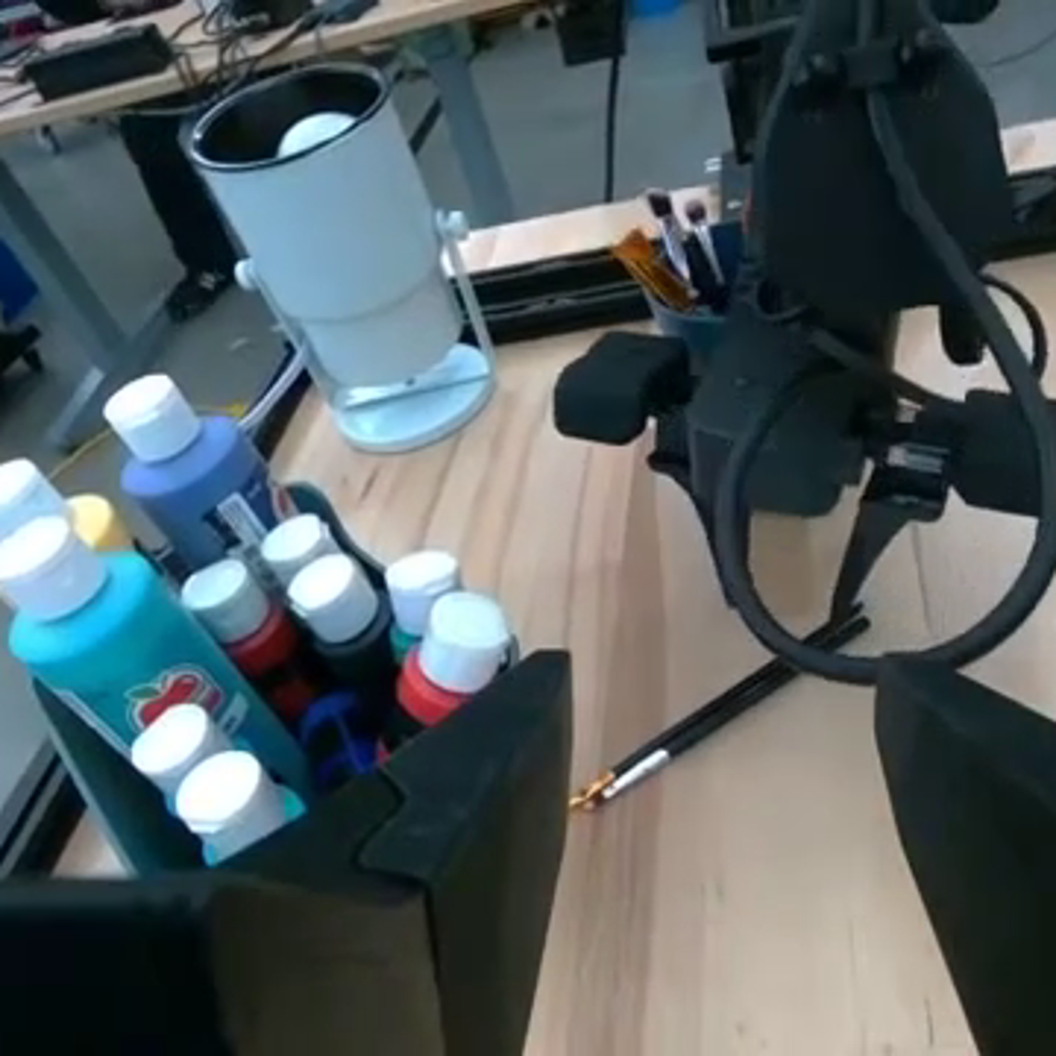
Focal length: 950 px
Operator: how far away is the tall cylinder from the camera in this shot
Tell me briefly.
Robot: Maybe 48.0 cm.
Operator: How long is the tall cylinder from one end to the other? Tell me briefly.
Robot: Around 17.4 cm long.
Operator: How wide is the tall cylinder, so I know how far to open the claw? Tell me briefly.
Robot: I'd say 9.9 cm.
